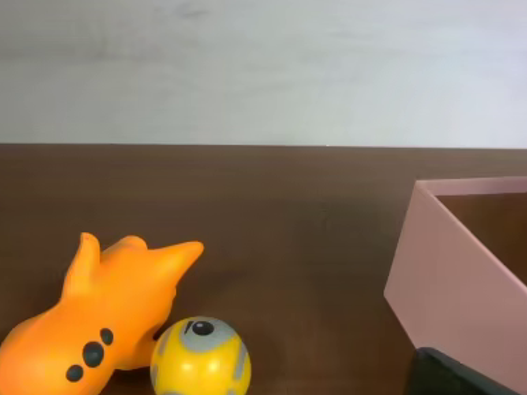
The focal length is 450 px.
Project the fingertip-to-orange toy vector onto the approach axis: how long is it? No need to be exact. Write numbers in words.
five inches
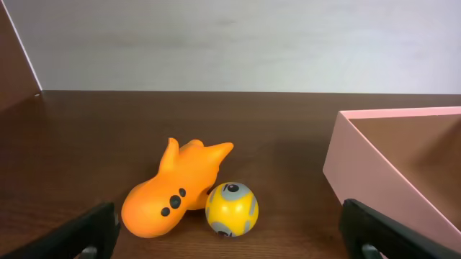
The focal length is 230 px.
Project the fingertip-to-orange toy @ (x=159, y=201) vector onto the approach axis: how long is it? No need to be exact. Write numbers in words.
four inches
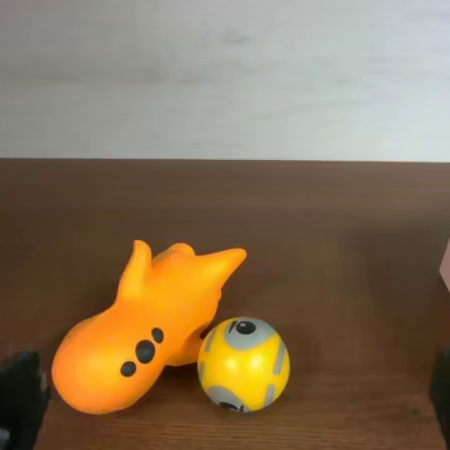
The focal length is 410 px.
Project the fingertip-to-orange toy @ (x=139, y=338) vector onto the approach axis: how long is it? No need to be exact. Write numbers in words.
five inches
